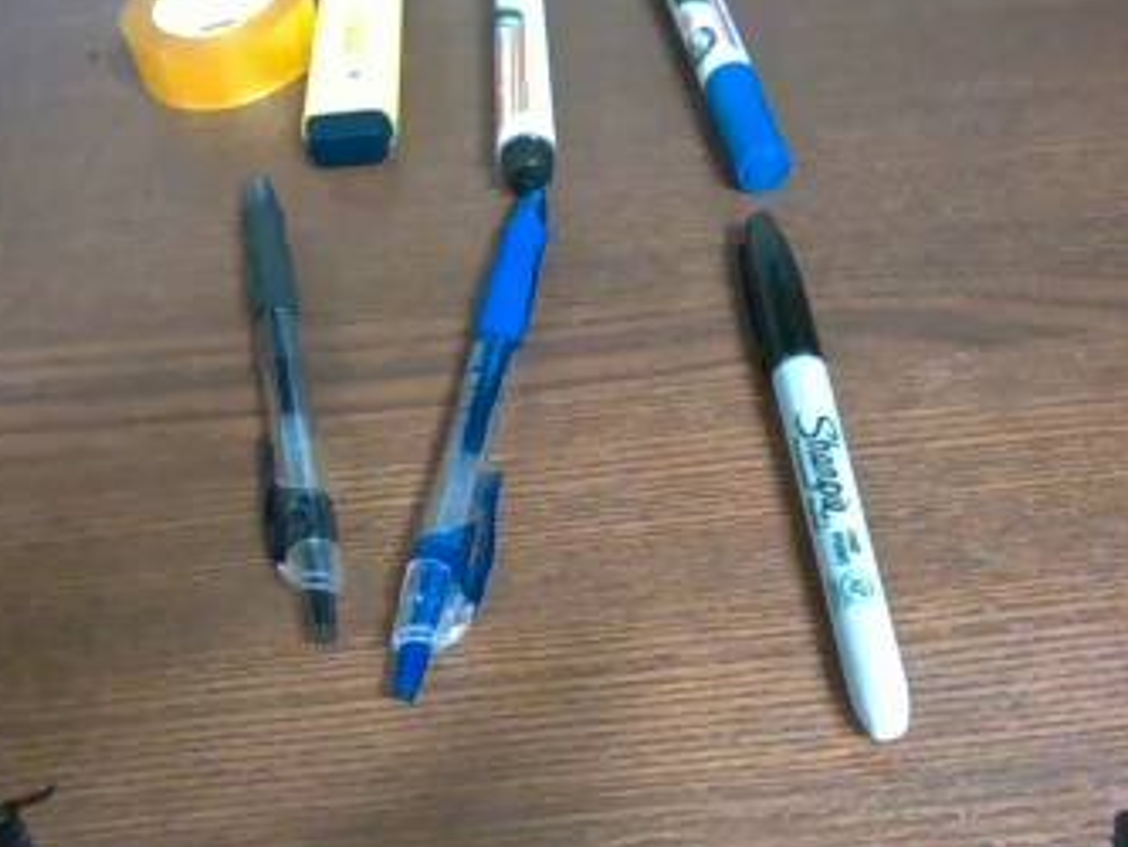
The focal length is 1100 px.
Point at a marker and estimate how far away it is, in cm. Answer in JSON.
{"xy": [784, 333], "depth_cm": 25.0}
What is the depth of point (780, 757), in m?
0.205
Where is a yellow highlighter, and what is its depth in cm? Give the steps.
Position in the image: (353, 72)
Edges: (316, 32), (397, 35)
Apparent size = sqrt((397 - 316)^2 + (35 - 32)^2) = 81 px
True size: about 2.4 cm
Distance = focal length * true size / apparent size = 1100 * 2.4 / 81 = 32.6 cm
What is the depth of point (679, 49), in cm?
33.3
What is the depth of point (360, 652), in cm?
22.0
